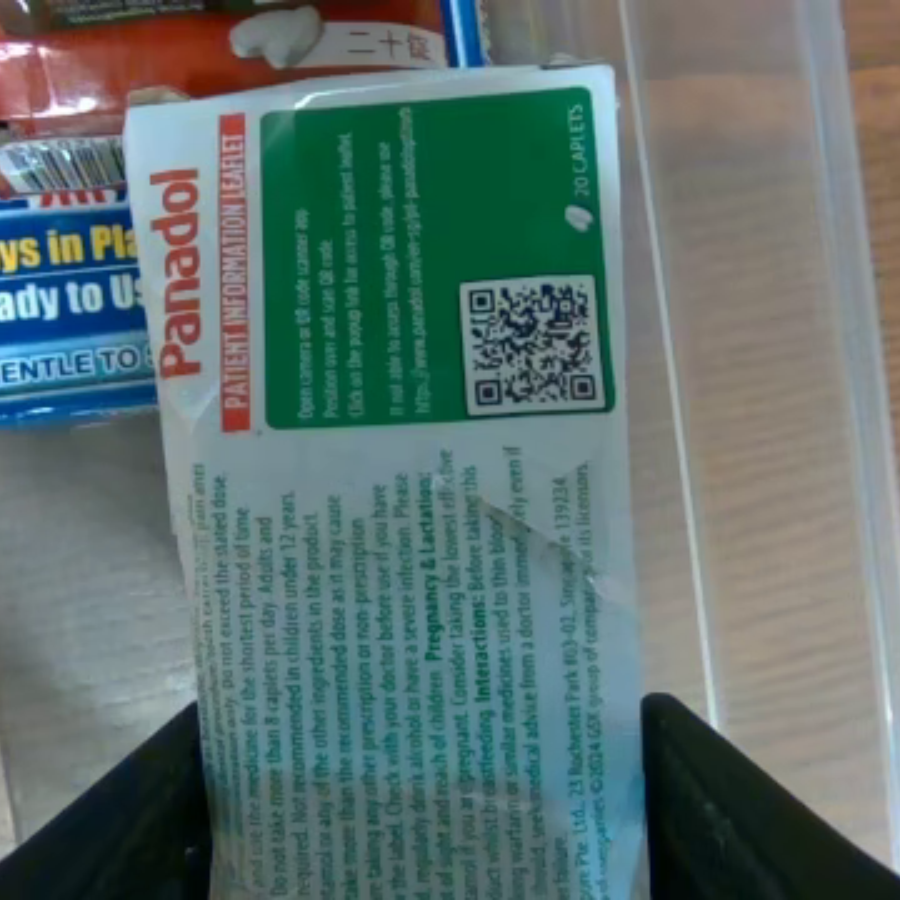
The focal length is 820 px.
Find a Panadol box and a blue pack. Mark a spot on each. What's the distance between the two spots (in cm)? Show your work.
Panadol box: at (398, 476), depth ~ 8.0 cm
Blue pack: at (21, 276), depth ~ 13.1 cm
Gap in the image plane ~ 7.0 cm
Depth gap = 13.1 - 8.0 = 5.1 cm
Straight-line distance = sqrt(gap in the image plane**2 + depth gap**2) = sqrt(7.0**2 + 5.1**2) = 8.7 cm
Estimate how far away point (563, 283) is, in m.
0.079
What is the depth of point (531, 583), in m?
0.079
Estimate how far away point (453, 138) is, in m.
0.079
